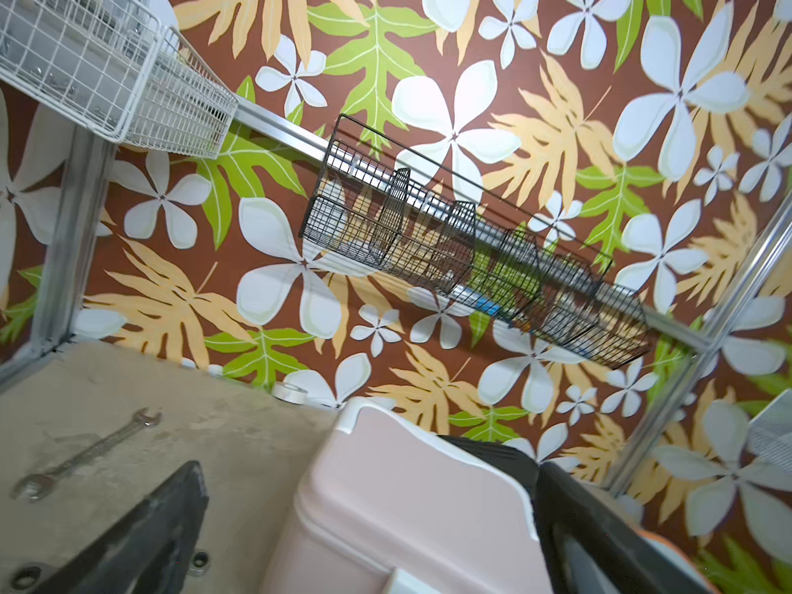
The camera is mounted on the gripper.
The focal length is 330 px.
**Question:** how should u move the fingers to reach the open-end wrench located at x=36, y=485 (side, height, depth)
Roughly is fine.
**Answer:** 31 centimeters to the left / 20 centimeters down / 14 centimeters forward

